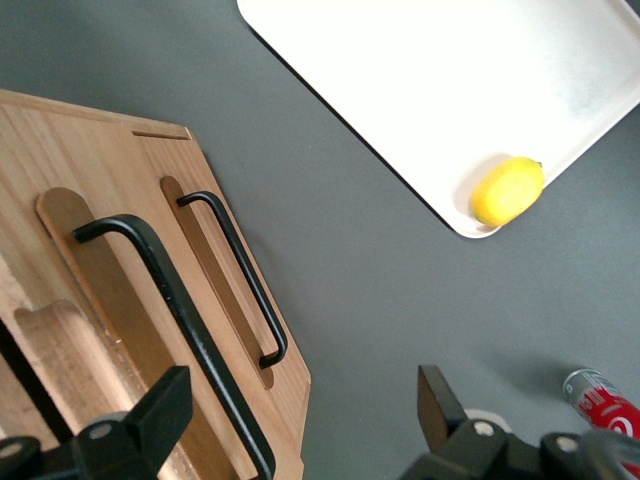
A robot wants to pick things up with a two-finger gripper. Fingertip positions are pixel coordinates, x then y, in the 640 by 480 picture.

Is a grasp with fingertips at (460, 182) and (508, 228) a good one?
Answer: Yes

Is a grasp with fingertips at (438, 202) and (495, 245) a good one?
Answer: No

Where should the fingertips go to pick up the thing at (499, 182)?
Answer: [[481, 159], [521, 217]]

